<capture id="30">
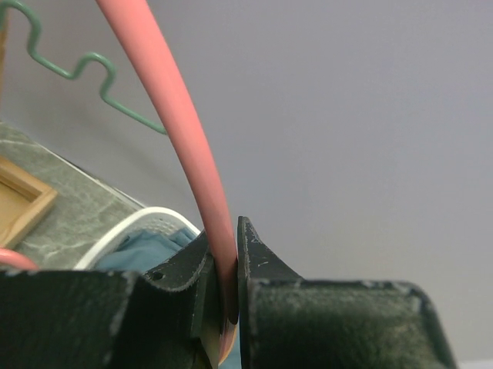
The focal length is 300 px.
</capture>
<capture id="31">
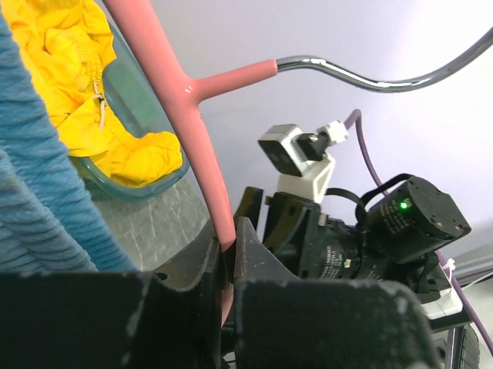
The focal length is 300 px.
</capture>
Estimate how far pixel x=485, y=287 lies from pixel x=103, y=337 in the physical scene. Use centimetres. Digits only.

101.4

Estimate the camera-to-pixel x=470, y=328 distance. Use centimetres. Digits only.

60.7

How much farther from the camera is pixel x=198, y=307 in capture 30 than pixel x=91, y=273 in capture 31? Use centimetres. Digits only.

3.8

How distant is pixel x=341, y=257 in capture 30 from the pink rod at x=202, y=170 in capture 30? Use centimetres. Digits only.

55.7

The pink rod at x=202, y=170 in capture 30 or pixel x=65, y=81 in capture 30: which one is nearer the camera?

pink rod at x=202, y=170 in capture 30

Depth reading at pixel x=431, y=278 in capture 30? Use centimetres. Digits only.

54.1

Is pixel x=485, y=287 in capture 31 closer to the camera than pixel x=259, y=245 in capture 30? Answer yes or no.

no

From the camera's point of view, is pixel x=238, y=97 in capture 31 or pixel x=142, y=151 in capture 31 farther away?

pixel x=238, y=97 in capture 31

